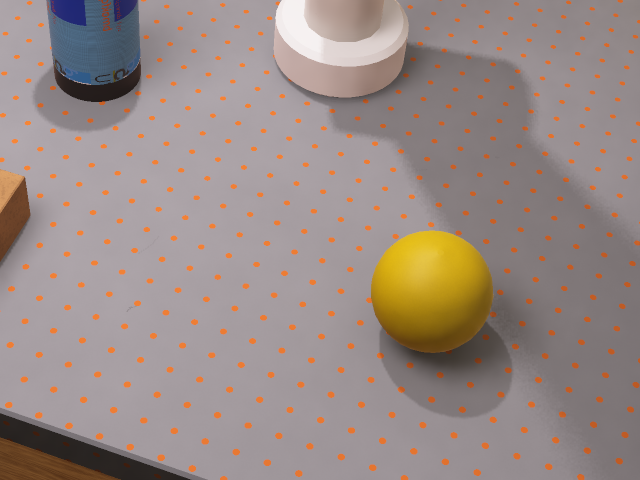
What distance is the point at [451, 105] from the camera at?
The depth is 0.857 m.
What distance is the point at [132, 203] from the camera at?
The depth is 0.781 m.
What distance is the ball at [432, 291] from the camera at?
The depth is 0.679 m.
What distance is the point at [30, 368] from the camera at?
The depth is 0.700 m.
What distance is the point at [396, 215] from the camera at?
The depth is 0.791 m.
What distance is the point at [429, 218] from the camera at?
The depth is 0.791 m.
